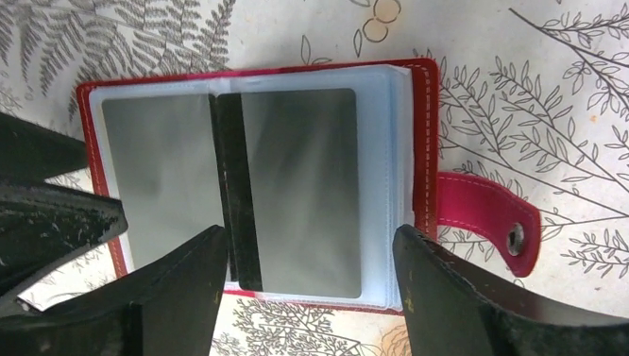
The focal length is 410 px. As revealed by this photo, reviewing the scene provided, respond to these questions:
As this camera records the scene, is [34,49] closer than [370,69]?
No

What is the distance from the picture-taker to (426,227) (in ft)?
0.515

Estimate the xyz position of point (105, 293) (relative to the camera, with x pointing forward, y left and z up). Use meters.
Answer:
(0.085, 0.044, -0.024)

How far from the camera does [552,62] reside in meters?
0.136

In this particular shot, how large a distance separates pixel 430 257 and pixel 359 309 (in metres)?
0.085

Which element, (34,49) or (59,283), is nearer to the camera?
(34,49)

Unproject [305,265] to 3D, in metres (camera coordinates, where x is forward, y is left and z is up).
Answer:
(0.171, 0.004, -0.037)

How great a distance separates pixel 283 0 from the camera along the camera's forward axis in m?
0.154

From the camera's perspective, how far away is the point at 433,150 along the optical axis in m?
0.149

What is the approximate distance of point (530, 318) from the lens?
6.1 centimetres

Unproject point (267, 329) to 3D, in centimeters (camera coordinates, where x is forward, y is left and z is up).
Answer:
(20.0, 2.3, -7.5)

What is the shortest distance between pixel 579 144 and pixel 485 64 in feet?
0.138

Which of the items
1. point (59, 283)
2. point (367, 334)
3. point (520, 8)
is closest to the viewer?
point (520, 8)

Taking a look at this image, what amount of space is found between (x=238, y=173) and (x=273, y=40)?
0.178ft

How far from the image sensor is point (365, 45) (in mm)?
151

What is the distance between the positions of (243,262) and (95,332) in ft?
0.386

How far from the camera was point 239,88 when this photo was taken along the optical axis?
6.16 inches

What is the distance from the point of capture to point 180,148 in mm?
172

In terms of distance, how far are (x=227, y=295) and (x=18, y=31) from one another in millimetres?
161

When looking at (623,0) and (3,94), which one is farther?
(3,94)

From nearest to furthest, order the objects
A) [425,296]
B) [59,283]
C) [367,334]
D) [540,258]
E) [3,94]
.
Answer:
[425,296], [540,258], [367,334], [3,94], [59,283]

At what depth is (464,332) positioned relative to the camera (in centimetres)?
8.1

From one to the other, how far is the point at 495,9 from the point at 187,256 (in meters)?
0.125
